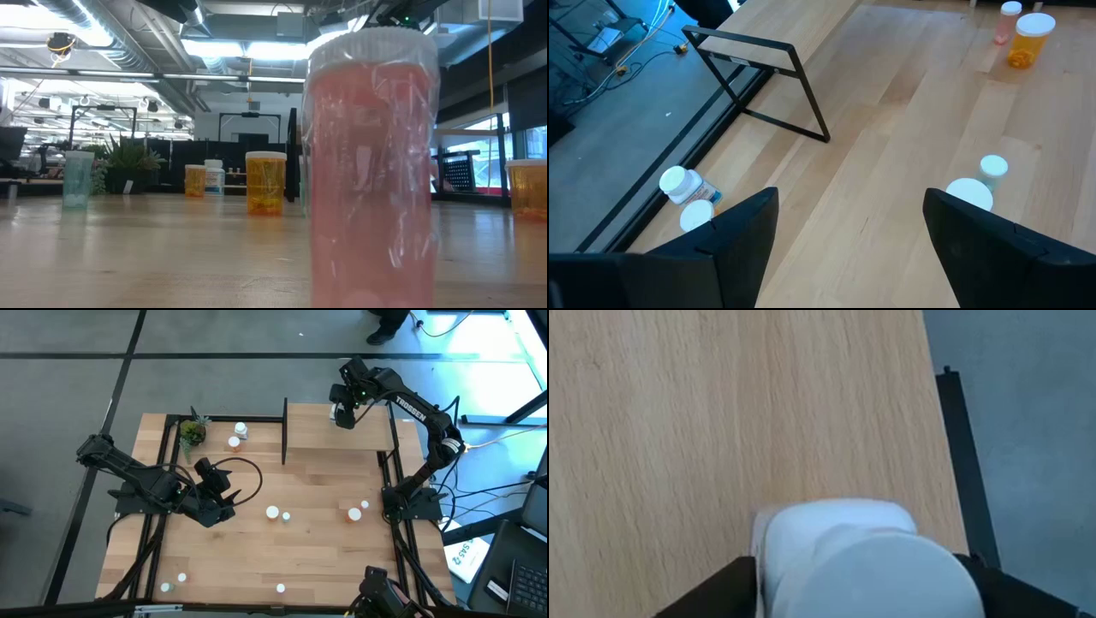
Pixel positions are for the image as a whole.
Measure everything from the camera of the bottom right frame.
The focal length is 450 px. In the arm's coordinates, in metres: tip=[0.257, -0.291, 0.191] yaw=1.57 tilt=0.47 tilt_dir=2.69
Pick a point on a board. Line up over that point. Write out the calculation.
Board: pixel (572, 423)
Spot straight below the gripper: (851, 580)
Offset right in the image: about -0.078 m
Offset up in the image: about 0.046 m
Image right, in the arm's axes = (cos(yaw), sin(yaw)) = (cos(1.57), sin(1.57)) = (0.001, 1.000)
Image up, in the arm's axes = (-sin(yaw), cos(yaw)) = (-1.000, 0.001)
Move = offset right * image right + offset up * image up = -0.078 * (0.001, 1.000) + 0.046 * (-1.000, 0.001) = (-0.046, -0.078) m
Target = tip + move = (0.257, -0.291) + (-0.046, -0.078) = (0.211, -0.369) m
Length of the move = sqrt((-0.046)^2 + (-0.078)^2) = 0.091 m
Already lined up (within 0.02 m)? 0.091 >= 0.02, so no
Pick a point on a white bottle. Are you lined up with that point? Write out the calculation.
White bottle: pixel (850, 606)
Spot straight below the gripper: (851, 580)
Offset right in the image: about -0.011 m
Offset up in the image: about -0.001 m
Image right, in the arm's axes = (cos(yaw), sin(yaw)) = (cos(1.57), sin(1.57)) = (0.001, 1.000)
Image up, in the arm's axes = (-sin(yaw), cos(yaw)) = (-1.000, 0.001)
Move = offset right * image right + offset up * image up = -0.011 * (0.001, 1.000) + (-0.001) * (-1.000, 0.001) = (0.001, -0.011) m
Target = tip + move = (0.257, -0.291) + (0.001, -0.011) = (0.258, -0.302) m
Length of the move = sqrt(0.001^2 + (-0.011)^2) = 0.011 m
Lined up (within 0.02 m)? 0.011 < 0.02, so yes
